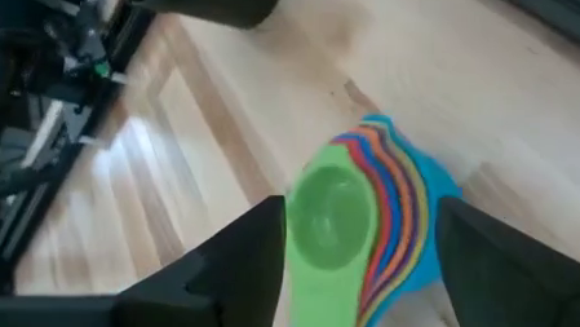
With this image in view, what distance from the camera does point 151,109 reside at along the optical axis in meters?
0.479

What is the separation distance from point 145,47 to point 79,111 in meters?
0.132

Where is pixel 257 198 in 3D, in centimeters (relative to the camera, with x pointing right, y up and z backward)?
(-2.4, -2.7, -33.1)

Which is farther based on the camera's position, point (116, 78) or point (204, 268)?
point (116, 78)

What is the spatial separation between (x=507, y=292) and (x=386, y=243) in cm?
10.4

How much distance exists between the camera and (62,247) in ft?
1.915

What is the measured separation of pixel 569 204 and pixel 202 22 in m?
0.375

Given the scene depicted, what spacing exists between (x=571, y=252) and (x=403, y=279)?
78mm

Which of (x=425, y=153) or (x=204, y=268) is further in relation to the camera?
(x=425, y=153)

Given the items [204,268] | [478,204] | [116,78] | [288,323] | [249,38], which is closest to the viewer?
[204,268]

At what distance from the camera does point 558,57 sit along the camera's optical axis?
195mm

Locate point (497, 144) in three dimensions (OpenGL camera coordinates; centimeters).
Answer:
(10.8, 1.0, -21.0)

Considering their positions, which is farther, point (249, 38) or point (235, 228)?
point (249, 38)

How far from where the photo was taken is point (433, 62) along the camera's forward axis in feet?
0.796

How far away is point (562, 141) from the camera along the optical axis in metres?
0.189

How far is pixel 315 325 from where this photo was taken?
187 millimetres

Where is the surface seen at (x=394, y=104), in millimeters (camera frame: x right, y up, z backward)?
(66, 37, -257)

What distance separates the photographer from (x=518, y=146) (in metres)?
0.202

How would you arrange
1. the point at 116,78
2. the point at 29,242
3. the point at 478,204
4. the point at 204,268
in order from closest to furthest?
the point at 204,268, the point at 478,204, the point at 116,78, the point at 29,242

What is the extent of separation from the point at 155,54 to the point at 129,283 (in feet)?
0.838

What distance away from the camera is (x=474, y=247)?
8.1cm

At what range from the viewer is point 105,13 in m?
0.588

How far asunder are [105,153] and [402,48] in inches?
16.56
